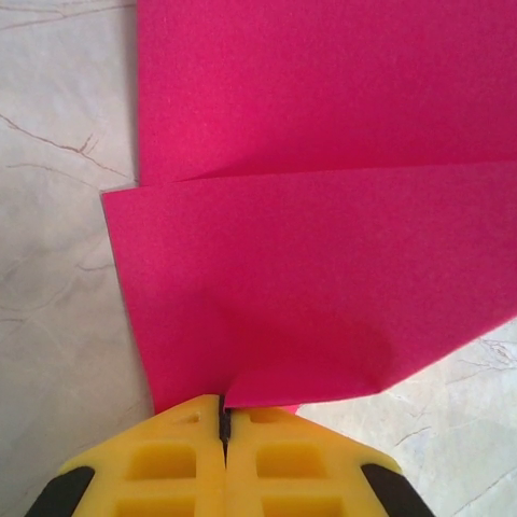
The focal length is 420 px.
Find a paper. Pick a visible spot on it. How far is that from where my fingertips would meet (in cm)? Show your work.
Where the fingertips would meet: pixel (225, 419), depth ≈ 9.3 cm
Paper: pixel (318, 285), depth ≈ 9.8 cm
Ahead = object depth − fingertip depth = 9.8 − 9.3 = 0.5 cm
Right of the fingertips ≈ 2.1 cm
Down from the fingertips ≈ -2.9 cm
Straight-line distance = √(ahead² + right² + down²) = √(0.5² + 2.1² + (-2.9)²) = 3.6 cm
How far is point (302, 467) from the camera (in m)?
0.073
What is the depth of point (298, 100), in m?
0.100
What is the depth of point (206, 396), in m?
0.087
